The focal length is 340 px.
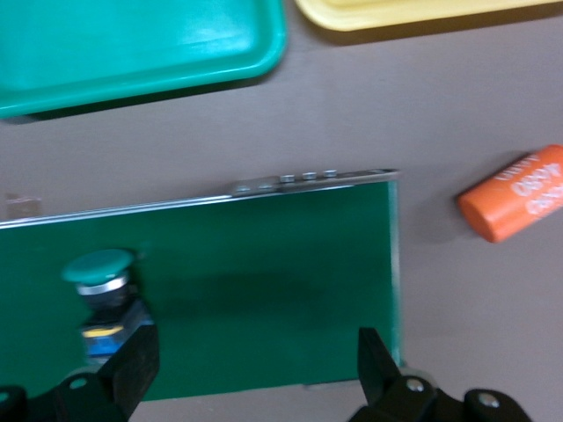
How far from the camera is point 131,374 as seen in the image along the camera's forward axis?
123 millimetres

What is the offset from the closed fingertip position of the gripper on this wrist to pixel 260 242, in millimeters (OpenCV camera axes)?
(-5, -40, 66)

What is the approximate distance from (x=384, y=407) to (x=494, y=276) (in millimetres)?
279

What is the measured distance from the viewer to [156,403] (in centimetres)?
34.6

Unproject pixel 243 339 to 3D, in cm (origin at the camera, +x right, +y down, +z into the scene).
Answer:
(-2.9, 9.2, 24.6)

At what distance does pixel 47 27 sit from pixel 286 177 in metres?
0.22

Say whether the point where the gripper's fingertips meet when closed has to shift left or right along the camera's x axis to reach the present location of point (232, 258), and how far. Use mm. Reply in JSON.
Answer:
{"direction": "left", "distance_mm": 24}

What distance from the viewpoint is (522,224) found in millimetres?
262

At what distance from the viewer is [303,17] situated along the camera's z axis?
26.0 cm

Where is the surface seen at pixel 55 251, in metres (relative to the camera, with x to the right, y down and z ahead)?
(-0.155, 0.026, 0.229)

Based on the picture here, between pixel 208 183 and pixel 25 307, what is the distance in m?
0.16

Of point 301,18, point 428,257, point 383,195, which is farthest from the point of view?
point 428,257

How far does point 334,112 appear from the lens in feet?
0.91

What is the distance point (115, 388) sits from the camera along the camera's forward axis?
0.11m

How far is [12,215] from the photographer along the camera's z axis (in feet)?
0.97

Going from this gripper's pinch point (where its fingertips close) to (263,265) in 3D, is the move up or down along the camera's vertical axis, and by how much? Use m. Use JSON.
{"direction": "up", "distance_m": 0.023}

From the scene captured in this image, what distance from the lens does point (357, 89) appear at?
27.3 centimetres

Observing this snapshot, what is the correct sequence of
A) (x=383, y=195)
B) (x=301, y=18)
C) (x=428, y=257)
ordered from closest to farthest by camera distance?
(x=383, y=195) → (x=301, y=18) → (x=428, y=257)

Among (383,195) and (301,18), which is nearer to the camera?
(383,195)

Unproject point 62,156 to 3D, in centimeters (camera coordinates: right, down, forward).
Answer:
(-18.6, -4.7, 28.5)

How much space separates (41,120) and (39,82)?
0.03 meters

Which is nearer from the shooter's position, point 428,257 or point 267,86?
point 267,86

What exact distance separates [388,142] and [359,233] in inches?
3.80

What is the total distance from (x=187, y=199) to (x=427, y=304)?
0.24 metres

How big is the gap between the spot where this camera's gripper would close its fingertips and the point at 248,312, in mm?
80

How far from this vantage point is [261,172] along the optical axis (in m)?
0.29

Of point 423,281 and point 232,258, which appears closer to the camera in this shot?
point 232,258
